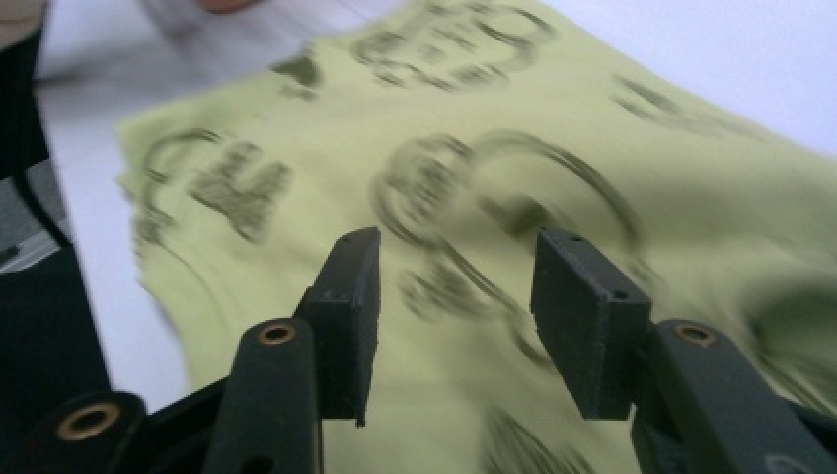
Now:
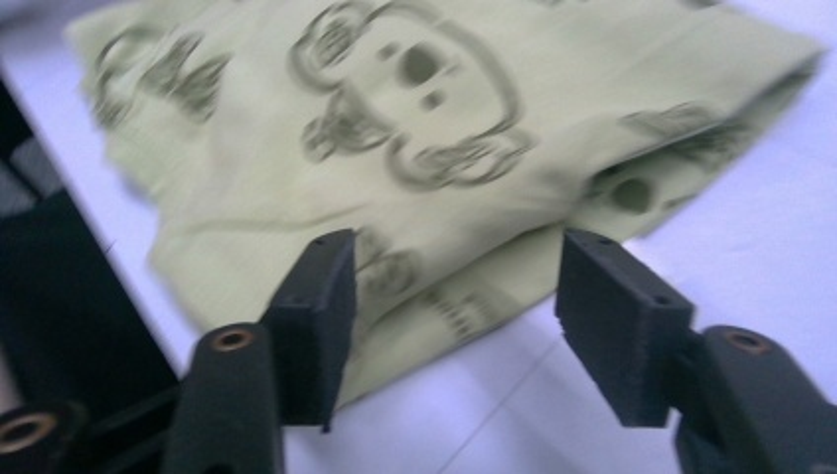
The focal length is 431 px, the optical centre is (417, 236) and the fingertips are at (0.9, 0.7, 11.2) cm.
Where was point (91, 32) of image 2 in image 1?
[139, 133]
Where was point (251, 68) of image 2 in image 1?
[324, 192]
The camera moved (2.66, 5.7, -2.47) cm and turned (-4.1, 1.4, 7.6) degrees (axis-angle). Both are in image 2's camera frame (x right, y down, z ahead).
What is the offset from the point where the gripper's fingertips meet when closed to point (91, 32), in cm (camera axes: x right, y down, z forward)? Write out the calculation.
Same point in image 1: (139, 133)
Lens distortion: small
Without the rotation = (139, 133) rotated by (4.1, -1.4, -7.6) degrees = (105, 138)
Shift in y = 138 - 32 = 106 px
Pixels from centre = 138 - 236 = -98 px
Depth = (focal length * move down - pixels from centre * move ahead) / shift = (431 * 5.7 - (-98) * (-2.47)) / 106 = (2456.7 - 242.06) / 106 = 2214.64 / 106 = 20.9 cm
Right of the camera ≈ -16.0 cm
Down from the camera ≈ -10.0 cm
Offset = (right, down, depth) - fingertips = (-16.0, -10.0, 20.9) - (0.9, 0.7, 11.2) = (-16.9, -10.7, 9.7) cm
Between the fingers? no
